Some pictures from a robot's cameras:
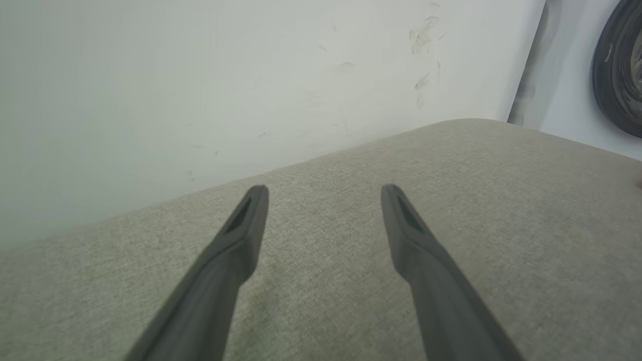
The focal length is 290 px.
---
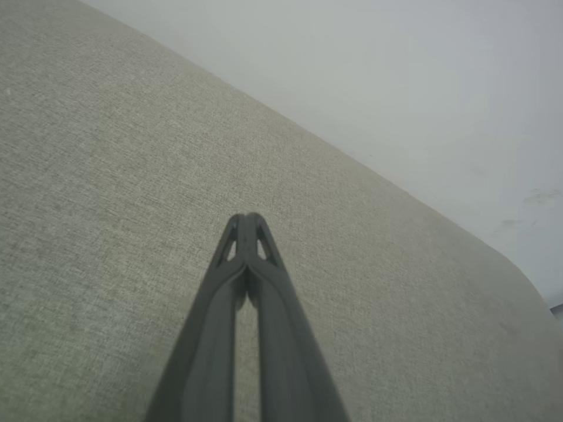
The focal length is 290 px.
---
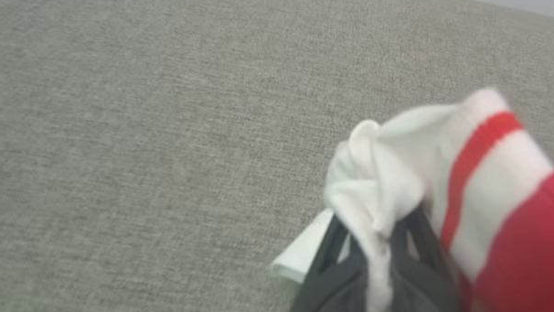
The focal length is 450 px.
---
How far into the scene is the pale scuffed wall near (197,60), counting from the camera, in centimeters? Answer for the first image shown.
30.1 centimetres
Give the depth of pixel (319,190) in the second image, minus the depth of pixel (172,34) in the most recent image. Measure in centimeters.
8.8 centimetres
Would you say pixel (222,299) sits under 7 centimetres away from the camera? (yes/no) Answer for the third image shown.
No
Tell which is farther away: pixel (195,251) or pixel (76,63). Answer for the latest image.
Pixel (76,63)
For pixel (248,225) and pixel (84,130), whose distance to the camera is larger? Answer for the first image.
Pixel (84,130)
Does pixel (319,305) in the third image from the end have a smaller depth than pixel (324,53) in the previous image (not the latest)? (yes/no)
Yes
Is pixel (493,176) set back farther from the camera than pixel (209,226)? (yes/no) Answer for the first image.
Yes
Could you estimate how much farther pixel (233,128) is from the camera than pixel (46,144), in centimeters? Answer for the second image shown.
14.5 centimetres
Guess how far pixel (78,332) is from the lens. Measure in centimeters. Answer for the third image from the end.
12.3 centimetres
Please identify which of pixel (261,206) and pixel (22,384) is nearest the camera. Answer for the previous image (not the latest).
Pixel (22,384)
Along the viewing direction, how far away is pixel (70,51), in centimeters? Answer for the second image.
25.3 centimetres
